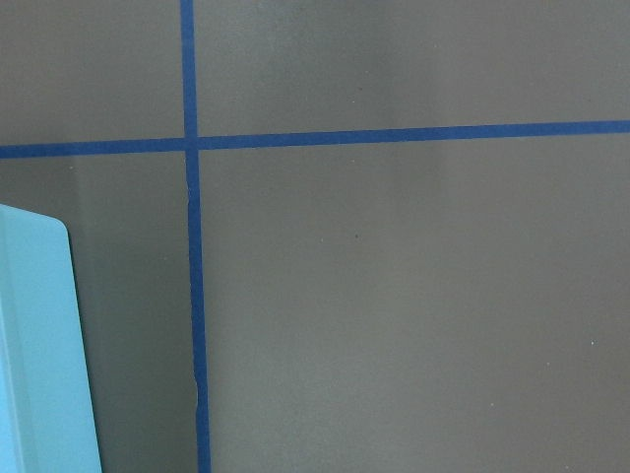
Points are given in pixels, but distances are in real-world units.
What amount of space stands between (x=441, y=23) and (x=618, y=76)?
15.0 cm

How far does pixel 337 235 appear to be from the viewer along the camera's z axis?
357 millimetres

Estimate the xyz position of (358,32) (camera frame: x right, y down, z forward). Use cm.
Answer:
(3.4, -16.0, 35.7)

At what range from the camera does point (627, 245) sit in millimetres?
363

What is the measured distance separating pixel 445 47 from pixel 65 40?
11.67 inches

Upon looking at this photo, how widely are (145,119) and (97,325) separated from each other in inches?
6.44

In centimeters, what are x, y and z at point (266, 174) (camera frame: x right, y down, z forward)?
(-3.8, -4.7, 35.5)

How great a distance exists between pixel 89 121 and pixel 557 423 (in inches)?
17.29

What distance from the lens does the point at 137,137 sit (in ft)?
1.16

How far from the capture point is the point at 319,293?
14.04 inches

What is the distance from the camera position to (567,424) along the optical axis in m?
0.36

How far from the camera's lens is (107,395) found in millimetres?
351

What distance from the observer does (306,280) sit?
0.36 m

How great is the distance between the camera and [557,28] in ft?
1.19

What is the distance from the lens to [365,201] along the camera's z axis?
1.173 feet

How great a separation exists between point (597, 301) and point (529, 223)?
83 millimetres

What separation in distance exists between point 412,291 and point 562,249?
125mm

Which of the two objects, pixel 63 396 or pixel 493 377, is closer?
pixel 63 396

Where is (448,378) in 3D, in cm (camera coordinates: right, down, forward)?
(10.5, 11.4, 36.0)

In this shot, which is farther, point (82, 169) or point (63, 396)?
point (82, 169)
